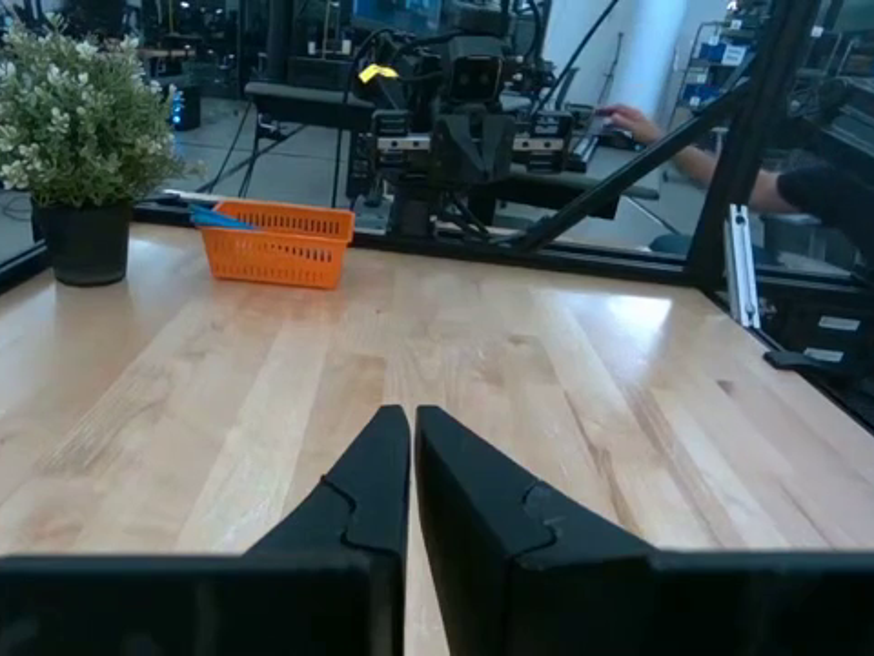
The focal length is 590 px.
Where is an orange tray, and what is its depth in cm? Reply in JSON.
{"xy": [288, 254], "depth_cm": 58.5}
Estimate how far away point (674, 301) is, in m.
0.679
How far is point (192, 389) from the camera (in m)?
0.417
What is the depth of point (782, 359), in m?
0.542
